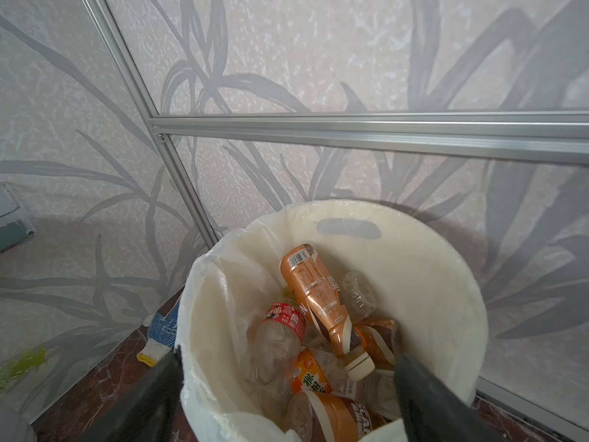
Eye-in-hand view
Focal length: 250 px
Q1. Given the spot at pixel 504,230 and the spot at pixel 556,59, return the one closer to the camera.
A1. the spot at pixel 556,59

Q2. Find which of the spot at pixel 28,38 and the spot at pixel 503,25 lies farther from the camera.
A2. the spot at pixel 28,38

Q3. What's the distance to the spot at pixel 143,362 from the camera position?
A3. approx. 0.545 metres

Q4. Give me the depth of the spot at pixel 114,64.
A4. approx. 0.532 metres

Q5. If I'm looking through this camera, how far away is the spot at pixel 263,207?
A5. approx. 0.556 metres

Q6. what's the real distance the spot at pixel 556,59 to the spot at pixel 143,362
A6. approx. 0.763 metres

